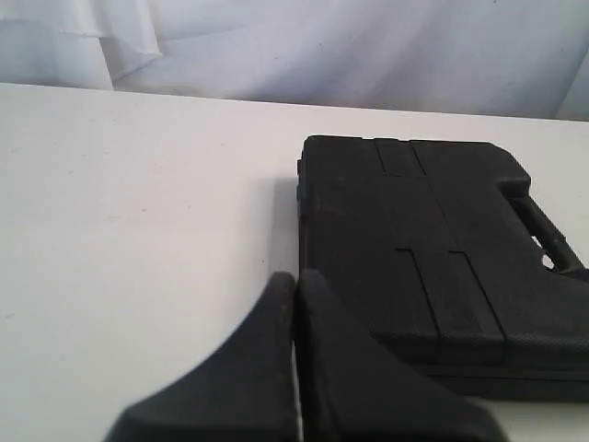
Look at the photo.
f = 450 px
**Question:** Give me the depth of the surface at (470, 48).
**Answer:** 30.0 in

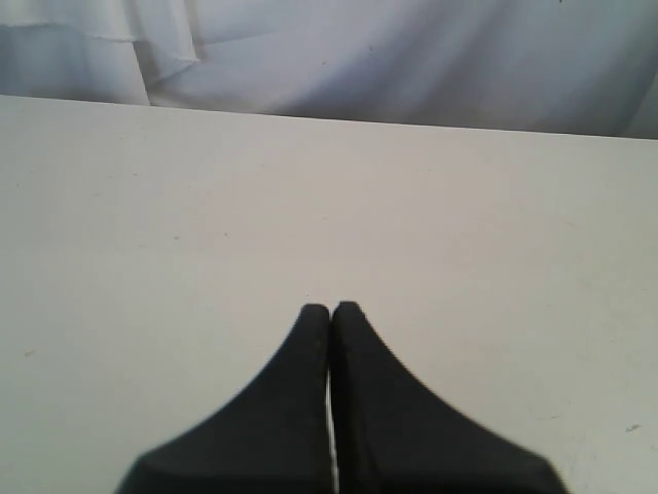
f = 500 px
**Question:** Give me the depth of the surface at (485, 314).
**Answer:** 14.9 in

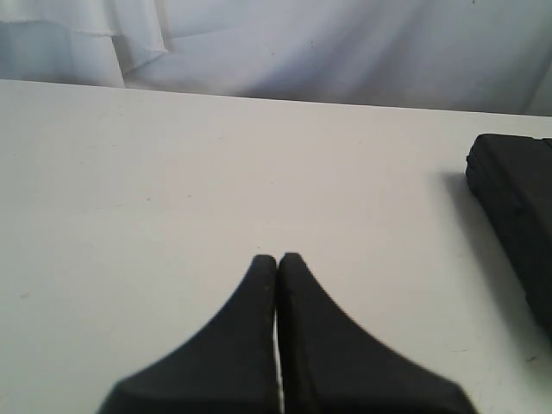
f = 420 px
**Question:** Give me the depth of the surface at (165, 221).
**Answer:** 16.3 in

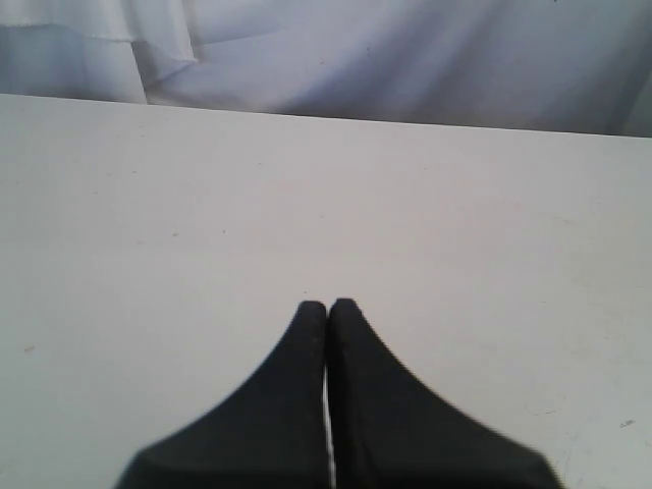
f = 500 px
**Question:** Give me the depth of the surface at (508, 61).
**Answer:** 30.0 in

